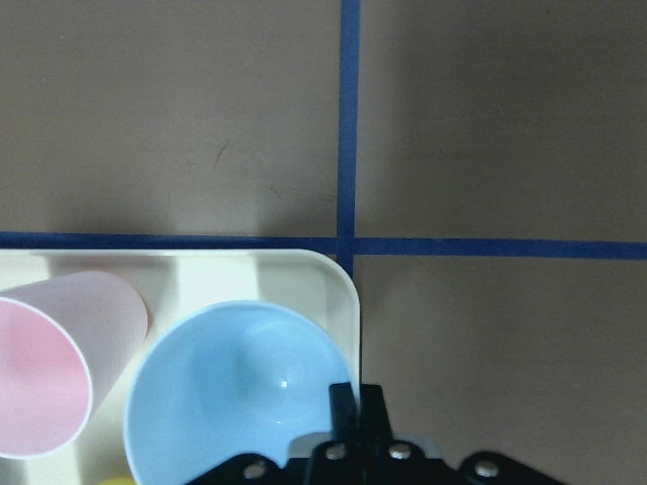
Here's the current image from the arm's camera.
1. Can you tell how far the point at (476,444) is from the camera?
28.8cm
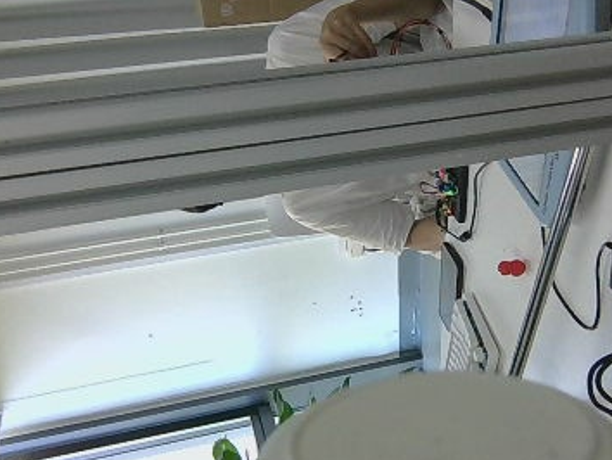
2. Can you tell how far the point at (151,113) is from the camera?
41.0cm
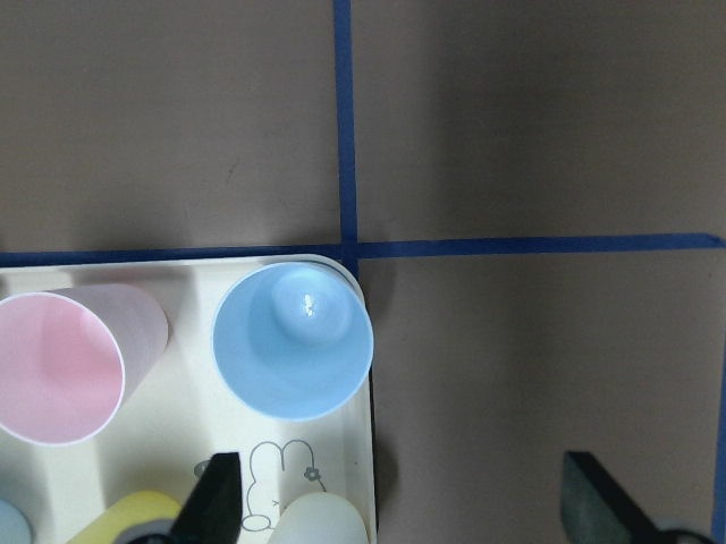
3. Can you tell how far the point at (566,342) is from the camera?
33.2cm
